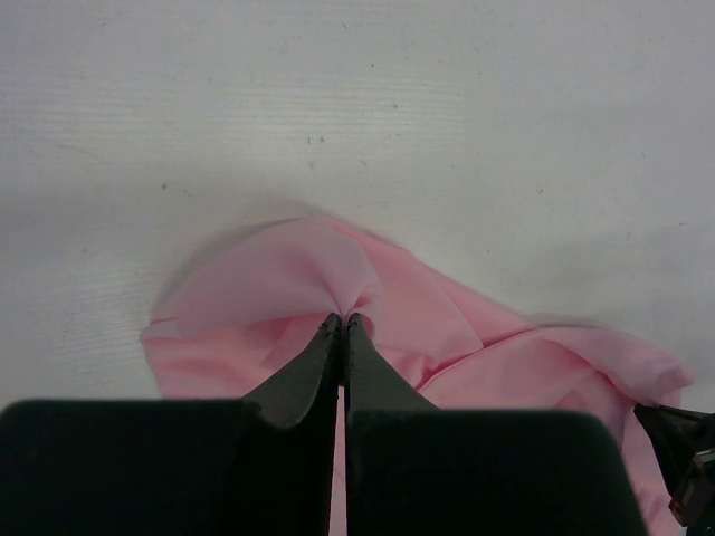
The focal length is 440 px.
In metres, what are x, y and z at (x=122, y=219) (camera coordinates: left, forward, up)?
(0.134, 0.238, 0.029)

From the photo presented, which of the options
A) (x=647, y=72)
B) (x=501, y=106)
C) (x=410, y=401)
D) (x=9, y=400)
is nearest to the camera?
(x=410, y=401)

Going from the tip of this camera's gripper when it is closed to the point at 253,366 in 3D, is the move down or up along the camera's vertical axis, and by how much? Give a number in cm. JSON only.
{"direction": "down", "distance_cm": 3.5}

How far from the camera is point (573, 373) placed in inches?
14.09

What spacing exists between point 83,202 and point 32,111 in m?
0.048

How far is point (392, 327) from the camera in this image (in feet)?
0.960

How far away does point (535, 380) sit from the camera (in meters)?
0.348

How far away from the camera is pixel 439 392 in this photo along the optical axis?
0.318 m

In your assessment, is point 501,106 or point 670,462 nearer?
point 501,106

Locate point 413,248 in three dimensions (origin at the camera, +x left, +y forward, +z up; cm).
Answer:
(-3.4, 29.9, 1.6)

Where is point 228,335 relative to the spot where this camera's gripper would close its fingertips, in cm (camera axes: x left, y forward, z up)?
(7.4, 11.5, -1.4)

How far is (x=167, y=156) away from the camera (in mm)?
238

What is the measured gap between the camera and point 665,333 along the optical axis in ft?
1.324

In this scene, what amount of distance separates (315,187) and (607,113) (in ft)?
0.759

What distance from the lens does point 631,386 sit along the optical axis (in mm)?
371

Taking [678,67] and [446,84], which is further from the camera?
[678,67]

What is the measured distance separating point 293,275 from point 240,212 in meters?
0.051

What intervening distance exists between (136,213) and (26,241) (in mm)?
56

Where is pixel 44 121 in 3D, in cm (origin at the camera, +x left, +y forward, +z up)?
(16.1, 21.7, 7.6)

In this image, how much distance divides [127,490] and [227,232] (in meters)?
0.240

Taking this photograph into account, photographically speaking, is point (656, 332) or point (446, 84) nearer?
point (446, 84)

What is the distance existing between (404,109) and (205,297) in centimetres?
16.8

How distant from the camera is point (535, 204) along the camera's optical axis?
324mm

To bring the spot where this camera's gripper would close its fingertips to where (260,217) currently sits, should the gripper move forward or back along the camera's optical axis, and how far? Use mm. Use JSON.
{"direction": "forward", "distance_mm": 113}

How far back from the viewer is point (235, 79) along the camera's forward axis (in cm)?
24.0

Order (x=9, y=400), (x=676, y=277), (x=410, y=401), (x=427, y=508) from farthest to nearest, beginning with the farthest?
(x=676, y=277) > (x=9, y=400) > (x=410, y=401) > (x=427, y=508)

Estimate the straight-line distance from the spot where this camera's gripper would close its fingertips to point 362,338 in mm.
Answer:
28
